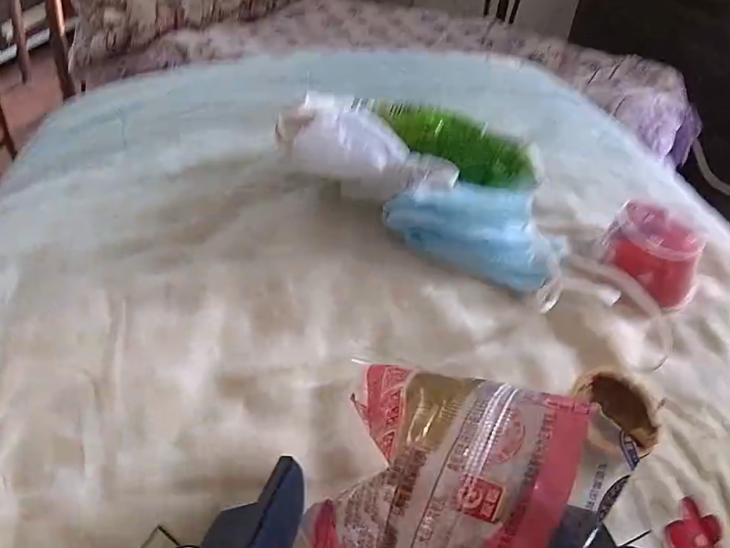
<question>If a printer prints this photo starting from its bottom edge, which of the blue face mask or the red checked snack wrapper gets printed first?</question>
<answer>the red checked snack wrapper</answer>
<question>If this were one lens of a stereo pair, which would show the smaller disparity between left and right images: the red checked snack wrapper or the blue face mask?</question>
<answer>the blue face mask</answer>
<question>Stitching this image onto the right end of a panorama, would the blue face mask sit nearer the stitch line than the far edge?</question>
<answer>no</answer>
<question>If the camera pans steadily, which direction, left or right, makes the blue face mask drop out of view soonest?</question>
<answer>left</answer>
